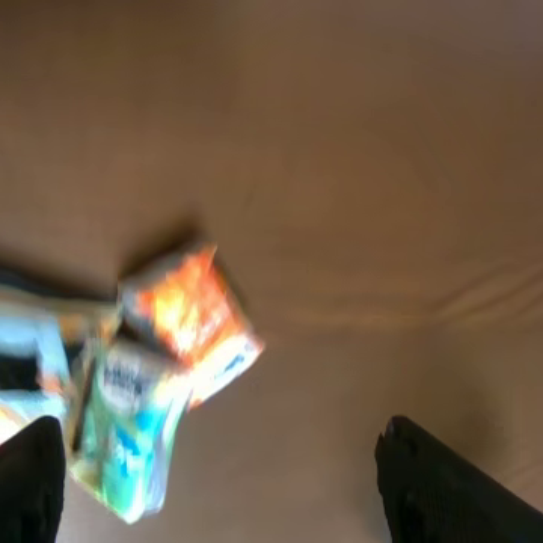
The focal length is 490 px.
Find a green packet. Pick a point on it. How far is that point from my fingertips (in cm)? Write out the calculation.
Where the fingertips would meet: pixel (213, 446), depth ≈ 9.5 cm
Green packet: pixel (139, 397), depth ≈ 22.6 cm
Forward = object depth - fingertip depth = 22.6 - 9.5 = 13.1 cm
Right of the fingertips ≈ -3.5 cm
Down from the fingertips ≈ 2.4 cm
Total distance = sqrt(forward^2 + right^2 + down^2) = sqrt(13.1^2 + (-3.5)^2 + 2.4^2) = 13.8 cm
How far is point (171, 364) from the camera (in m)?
0.23
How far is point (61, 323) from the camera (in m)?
0.22
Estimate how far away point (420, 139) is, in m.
0.35
